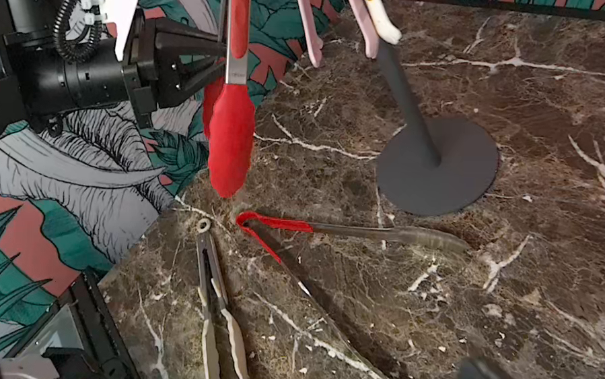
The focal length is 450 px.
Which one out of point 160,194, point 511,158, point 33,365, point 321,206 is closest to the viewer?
point 33,365

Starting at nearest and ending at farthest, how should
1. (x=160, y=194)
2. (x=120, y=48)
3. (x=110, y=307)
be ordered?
(x=120, y=48) < (x=110, y=307) < (x=160, y=194)

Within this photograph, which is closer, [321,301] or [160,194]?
[321,301]

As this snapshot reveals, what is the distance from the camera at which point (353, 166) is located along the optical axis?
659mm

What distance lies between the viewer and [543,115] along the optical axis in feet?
1.921

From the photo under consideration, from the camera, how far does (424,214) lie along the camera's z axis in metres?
0.575

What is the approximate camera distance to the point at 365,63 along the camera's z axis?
767 millimetres

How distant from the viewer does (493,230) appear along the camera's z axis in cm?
53.6

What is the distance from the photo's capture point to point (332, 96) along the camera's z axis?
757 millimetres

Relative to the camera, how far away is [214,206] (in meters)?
0.736

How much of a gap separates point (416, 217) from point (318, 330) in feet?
0.551

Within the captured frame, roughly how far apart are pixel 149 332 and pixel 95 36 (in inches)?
16.99

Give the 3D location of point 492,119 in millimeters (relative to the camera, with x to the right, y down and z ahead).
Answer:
(229, -86, 609)

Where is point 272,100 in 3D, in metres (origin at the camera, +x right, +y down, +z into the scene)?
(-0.060, -0.154, 0.824)

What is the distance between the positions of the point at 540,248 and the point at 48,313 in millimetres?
738

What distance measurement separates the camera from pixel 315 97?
776 millimetres

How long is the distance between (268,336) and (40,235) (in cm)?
42.4

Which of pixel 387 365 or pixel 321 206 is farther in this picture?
pixel 321 206

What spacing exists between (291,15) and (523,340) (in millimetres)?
633

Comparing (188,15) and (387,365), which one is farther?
(188,15)

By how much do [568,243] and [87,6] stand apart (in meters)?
0.493

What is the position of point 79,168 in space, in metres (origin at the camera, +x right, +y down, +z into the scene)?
(-0.374, -0.030, 0.707)

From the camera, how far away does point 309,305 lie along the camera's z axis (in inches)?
22.66
